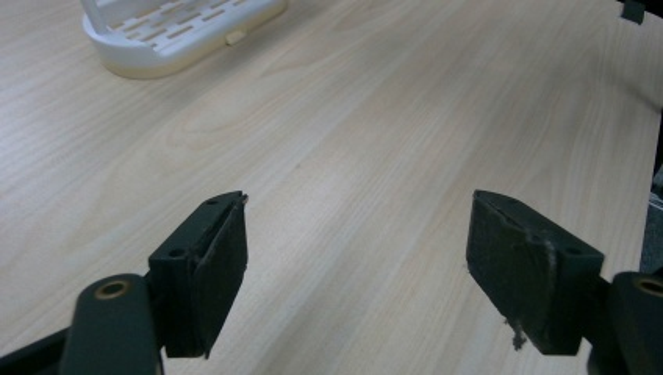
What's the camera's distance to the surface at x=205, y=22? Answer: about 10.0 in
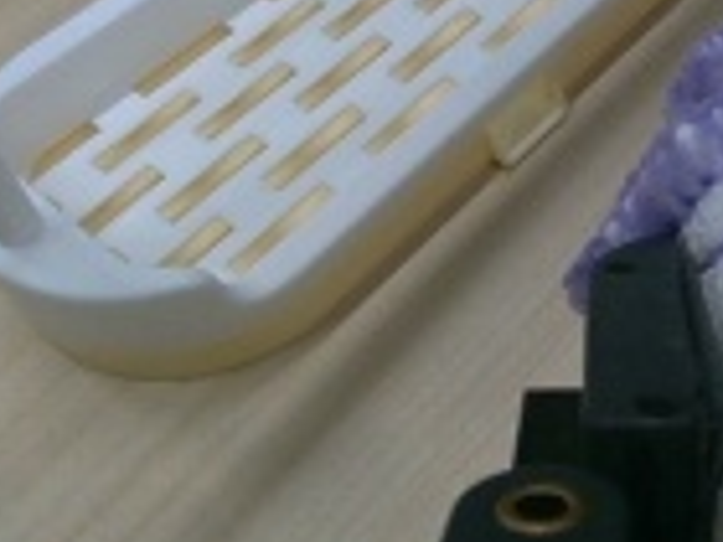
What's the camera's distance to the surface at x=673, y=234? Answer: about 3.8 in
